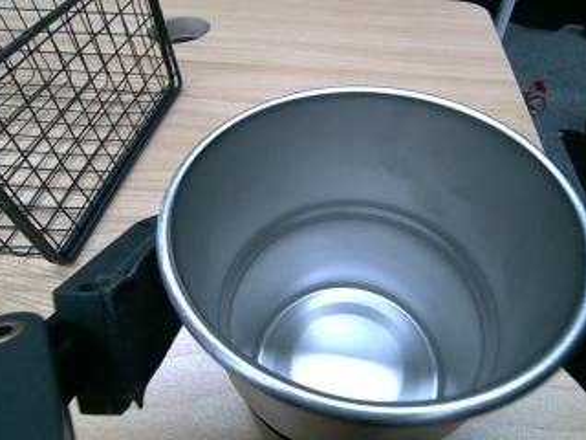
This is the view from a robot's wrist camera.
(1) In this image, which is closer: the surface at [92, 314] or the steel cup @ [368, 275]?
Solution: surface at [92, 314]
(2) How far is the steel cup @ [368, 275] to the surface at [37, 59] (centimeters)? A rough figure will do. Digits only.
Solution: 30
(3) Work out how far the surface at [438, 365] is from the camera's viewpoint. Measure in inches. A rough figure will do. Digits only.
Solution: 4
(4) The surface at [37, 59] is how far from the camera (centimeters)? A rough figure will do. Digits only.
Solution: 29
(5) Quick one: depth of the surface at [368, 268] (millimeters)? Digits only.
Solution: 120
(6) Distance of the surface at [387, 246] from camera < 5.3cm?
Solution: No.
